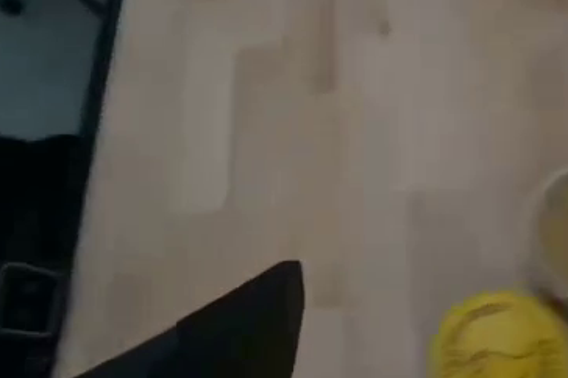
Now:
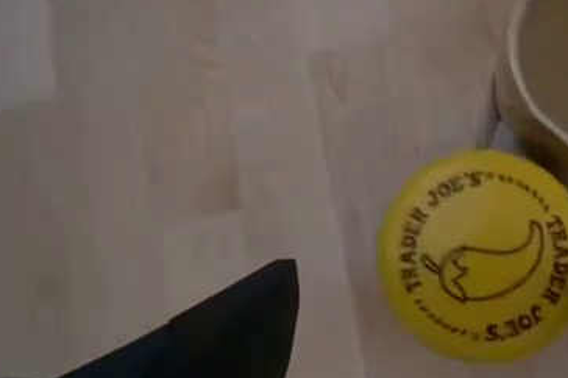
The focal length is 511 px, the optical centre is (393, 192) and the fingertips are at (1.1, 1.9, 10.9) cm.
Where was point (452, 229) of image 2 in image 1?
[481, 338]
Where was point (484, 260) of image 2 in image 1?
[500, 360]
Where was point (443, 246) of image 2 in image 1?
[473, 348]
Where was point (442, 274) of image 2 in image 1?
[471, 366]
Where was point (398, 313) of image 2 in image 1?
out of view
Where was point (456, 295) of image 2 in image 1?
out of view
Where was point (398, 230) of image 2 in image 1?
[445, 335]
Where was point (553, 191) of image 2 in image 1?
[550, 321]
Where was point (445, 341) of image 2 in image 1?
out of view
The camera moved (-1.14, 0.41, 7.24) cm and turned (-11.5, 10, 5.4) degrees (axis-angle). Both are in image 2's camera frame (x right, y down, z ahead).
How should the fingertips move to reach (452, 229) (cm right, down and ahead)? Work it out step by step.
Match in image 1: (481, 338)
Lens distortion: small
With the camera's turn undone = (481, 338) rotated by (11.5, -10, -5.4) degrees = (397, 226)
Shift in x = 397 - 452 = -55 px
Pixels from centre = 397 - 393 = 4 px
Depth = (focal length × move right - pixels from centre × move ahead) / shift = (511 × (-1.14) - 4 × 7.24) / (-55) = (-582.54 - 28.96) / (-55) = -611.5 / (-55) = 11.1 cm
Right of the camera = (x - centre x) × depth / focal length = (452 - 393) × 11.1 / 511 = 1.3 cm
Down from the camera = (y - centre y) × depth / focal length = (229 - 192) × 11.1 / 511 = 0.8 cm
From the fingertips = (right, down, depth) - fingertips = (1.3, 0.8, 11.1) - (1.1, 1.9, 10.9) = (0.2, -1.1, 0.2) cm
Between the fingers? maybe
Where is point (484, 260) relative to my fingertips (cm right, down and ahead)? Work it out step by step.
Match in image 1: (500, 360)
Lens distortion: small
With the camera's turn undone = (500, 360) rotated by (11.5, -10, -5.4) degrees = (416, 244)
Shift in x = 416 - 484 = -68 px
Pixels from centre = 416 - 393 = 23 px
Depth = (focal length × move right - pixels from centre × move ahead) / shift = (511 × (-1.14) - 23 × 7.24) / (-68) = (-582.54 - 166.52) / (-68) = -749.06 / (-68) = 11.0 cm
Right of the camera = (x - centre x) × depth / focal length = (484 - 393) × 11.0 / 511 = 2.0 cm
Down from the camera = (y - centre y) × depth / focal length = (260 - 192) × 11.0 / 511 = 1.5 cm
From the fingertips = (right, down, depth) - fingertips = (2.0, 1.5, 11.0) - (1.1, 1.9, 10.9) = (0.9, -0.4, 0.1) cm
Between the fingers? yes
